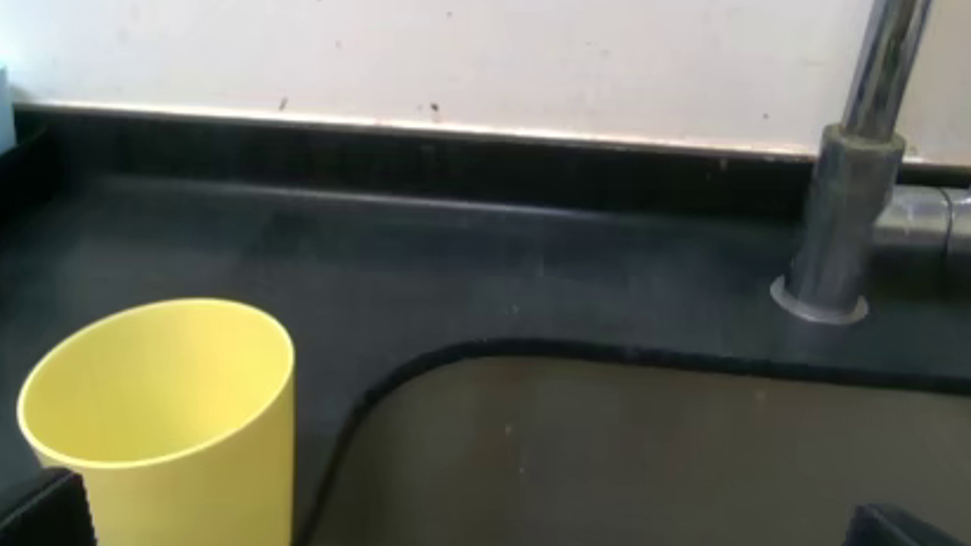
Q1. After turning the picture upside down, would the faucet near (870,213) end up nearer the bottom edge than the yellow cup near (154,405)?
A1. yes

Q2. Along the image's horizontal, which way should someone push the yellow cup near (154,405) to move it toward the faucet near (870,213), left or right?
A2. right

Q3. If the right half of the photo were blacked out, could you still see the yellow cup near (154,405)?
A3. yes

